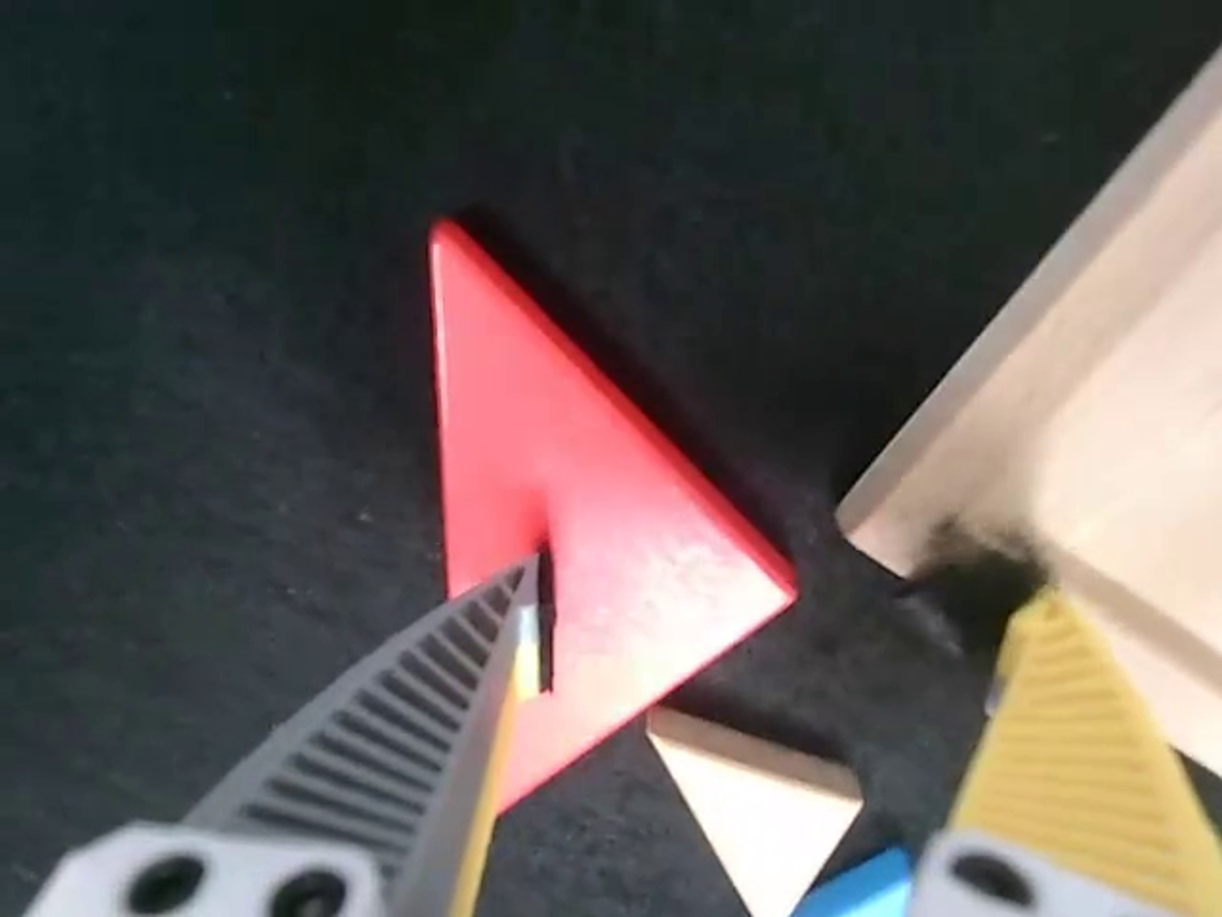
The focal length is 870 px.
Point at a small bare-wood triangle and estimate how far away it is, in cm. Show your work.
Pixel: (764, 803)
Opposite edges: (701, 825), (816, 758)
Apparent size = √((816 - 701)² + (825 - 758)²) = 133 px
True size ≈ 2.0 cm
Depth = focal length × true size / apparent size = 870 × 2.0 / 133 = 13.1 cm
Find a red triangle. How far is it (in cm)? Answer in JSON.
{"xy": [594, 478], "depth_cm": 11.5}
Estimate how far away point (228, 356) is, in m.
0.116
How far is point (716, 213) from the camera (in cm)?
10.6
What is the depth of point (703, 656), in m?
0.124
